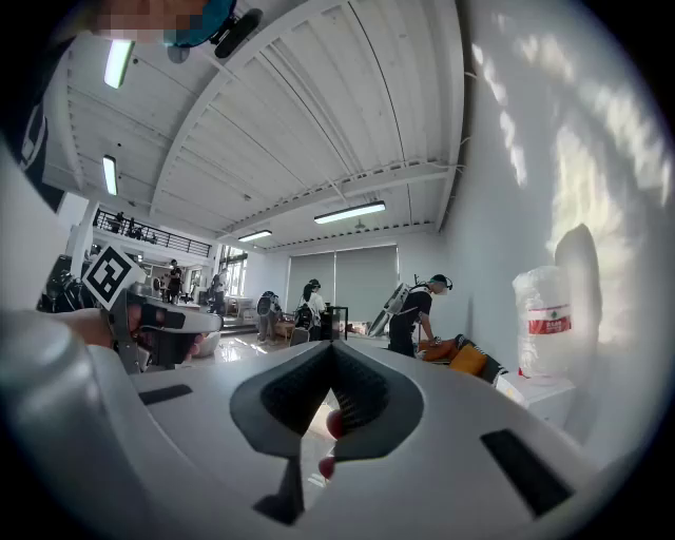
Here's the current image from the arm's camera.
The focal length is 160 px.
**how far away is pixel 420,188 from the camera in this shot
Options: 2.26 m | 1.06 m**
2.26 m

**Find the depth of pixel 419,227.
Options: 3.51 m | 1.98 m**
3.51 m

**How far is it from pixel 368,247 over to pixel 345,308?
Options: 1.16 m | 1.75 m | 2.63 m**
1.75 m

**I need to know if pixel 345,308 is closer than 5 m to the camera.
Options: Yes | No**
Yes

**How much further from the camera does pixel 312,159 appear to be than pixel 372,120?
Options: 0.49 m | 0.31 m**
0.49 m

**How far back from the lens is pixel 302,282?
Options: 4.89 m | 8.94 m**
4.89 m

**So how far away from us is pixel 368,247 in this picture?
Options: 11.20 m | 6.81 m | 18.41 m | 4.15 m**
4.15 m

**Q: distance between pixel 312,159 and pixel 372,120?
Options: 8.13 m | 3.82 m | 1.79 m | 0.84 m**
0.84 m

